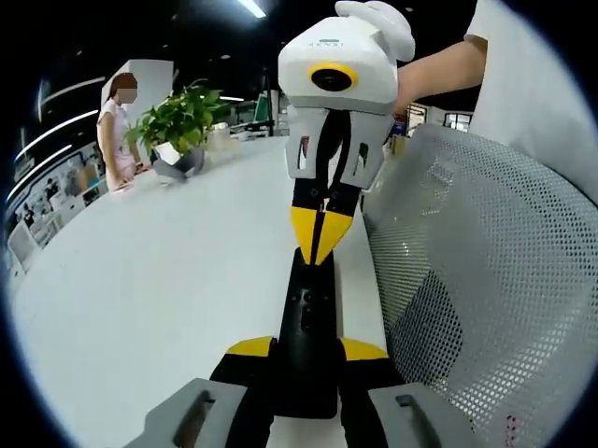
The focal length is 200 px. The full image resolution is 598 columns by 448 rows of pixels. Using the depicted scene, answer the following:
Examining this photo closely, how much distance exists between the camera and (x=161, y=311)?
0.135m

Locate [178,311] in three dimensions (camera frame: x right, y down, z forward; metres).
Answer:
(-0.115, 0.062, 0.139)

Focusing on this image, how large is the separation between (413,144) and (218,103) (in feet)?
2.005

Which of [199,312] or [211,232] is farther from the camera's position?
[211,232]

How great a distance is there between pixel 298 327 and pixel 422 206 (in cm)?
16.0

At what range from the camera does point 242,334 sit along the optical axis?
12.9 centimetres

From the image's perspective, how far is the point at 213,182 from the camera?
0.420m

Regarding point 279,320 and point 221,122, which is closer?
point 279,320

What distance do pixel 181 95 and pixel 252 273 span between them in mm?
661

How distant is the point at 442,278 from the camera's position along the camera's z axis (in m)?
0.128

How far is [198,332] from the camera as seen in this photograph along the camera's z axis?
12.5 centimetres

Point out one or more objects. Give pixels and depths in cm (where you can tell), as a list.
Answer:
- long black remote control (306,308): 13.2 cm
- potted plant (182,121): 42.2 cm
- person (117,131)

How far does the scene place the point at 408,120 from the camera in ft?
13.219

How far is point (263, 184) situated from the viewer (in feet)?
1.274

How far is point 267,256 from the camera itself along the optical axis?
0.667 feet

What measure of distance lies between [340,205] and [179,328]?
16.2 cm

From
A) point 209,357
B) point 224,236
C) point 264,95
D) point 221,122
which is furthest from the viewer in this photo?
point 264,95

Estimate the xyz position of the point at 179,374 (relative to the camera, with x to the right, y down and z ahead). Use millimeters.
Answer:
(-92, 95, 93)
